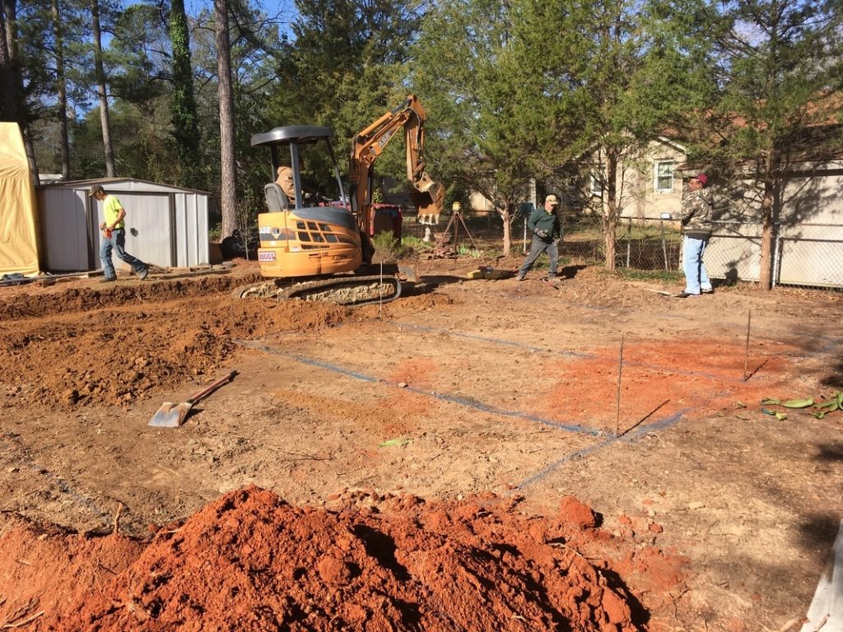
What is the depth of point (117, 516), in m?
4.31
